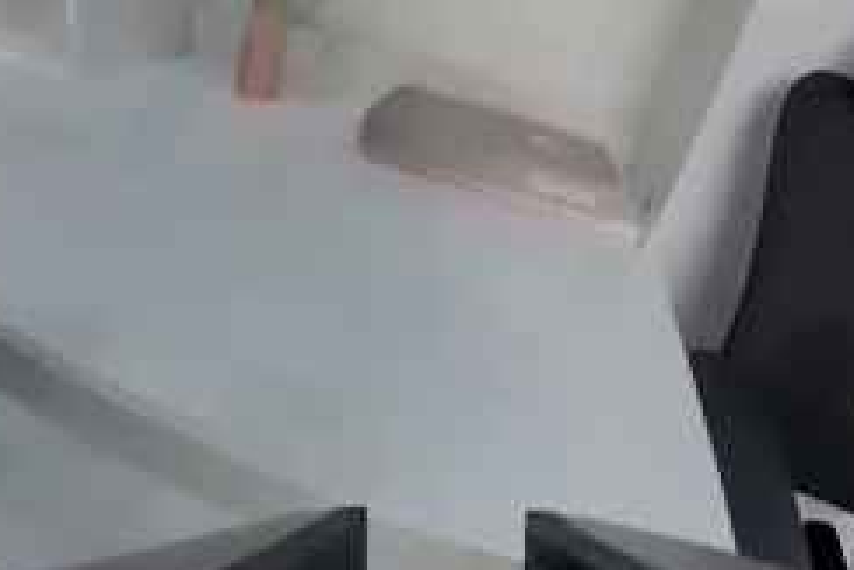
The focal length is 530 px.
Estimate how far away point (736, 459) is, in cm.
35.2
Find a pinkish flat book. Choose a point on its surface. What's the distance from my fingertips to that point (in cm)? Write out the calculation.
Where the fingertips would meet: pixel (422, 509), depth ≈ 10.7 cm
Pinkish flat book: pixel (491, 148), depth ≈ 54.5 cm
Forward = object depth − fingertip depth = 54.5 − 10.7 = 43.8 cm
Right of the fingertips ≈ 4.5 cm
Down from the fingertips ≈ -17.2 cm
Total distance = √(forward² + right² + down²) = √(43.8² + 4.5² + (-17.2)²) = 47.3 cm
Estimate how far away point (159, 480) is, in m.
0.33
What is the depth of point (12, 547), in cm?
24.1
